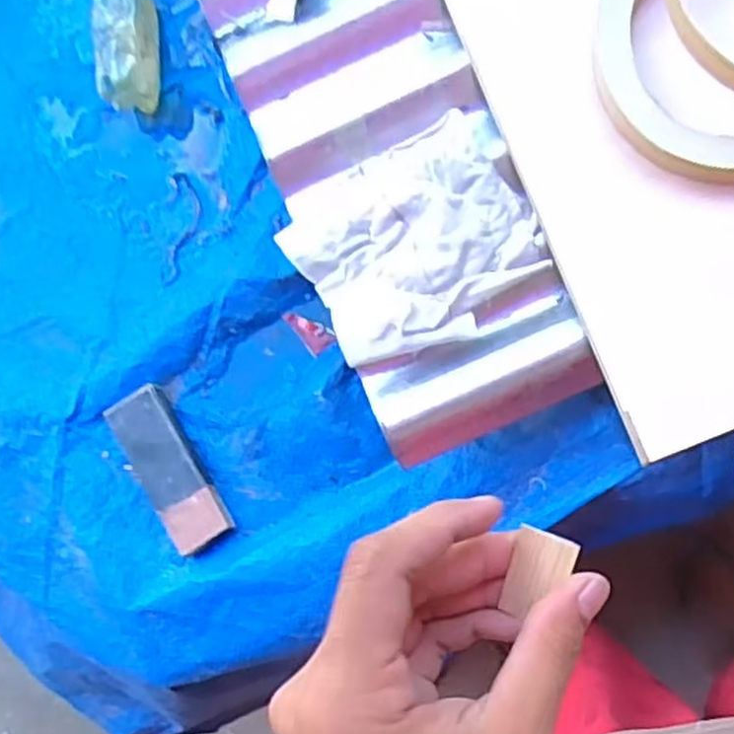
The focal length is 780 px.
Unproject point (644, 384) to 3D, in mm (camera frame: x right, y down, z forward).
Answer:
(184, 11, 501)

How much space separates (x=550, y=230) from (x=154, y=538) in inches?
17.58

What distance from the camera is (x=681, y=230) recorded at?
524 mm

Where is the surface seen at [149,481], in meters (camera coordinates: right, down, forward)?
(-0.193, 0.107, 0.723)

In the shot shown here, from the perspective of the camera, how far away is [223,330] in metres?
0.74

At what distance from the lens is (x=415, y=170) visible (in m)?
0.58

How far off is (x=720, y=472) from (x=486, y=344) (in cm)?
22.0

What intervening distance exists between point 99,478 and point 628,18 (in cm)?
57.7

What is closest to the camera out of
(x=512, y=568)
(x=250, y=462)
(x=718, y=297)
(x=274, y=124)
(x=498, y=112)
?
(x=512, y=568)

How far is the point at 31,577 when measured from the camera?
0.78 m

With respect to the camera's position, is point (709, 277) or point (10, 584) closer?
point (709, 277)

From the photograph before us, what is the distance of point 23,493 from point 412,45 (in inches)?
20.96

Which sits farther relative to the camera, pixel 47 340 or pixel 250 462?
pixel 47 340

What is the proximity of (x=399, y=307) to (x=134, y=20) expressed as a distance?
0.41 m

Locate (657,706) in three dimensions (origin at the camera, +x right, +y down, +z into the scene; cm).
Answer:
(21.3, 24.8, 52.1)

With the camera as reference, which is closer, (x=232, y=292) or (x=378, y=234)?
(x=378, y=234)

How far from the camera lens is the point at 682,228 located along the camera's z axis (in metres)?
0.52

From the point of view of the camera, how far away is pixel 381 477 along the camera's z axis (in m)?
0.68

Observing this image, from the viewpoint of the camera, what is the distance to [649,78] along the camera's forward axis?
526mm

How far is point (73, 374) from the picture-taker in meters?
0.78

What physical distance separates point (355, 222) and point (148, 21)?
1.135 ft

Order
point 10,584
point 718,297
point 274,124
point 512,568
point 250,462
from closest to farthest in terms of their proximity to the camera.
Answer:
point 512,568 < point 718,297 < point 274,124 < point 250,462 < point 10,584

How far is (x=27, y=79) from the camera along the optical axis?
84.4 centimetres
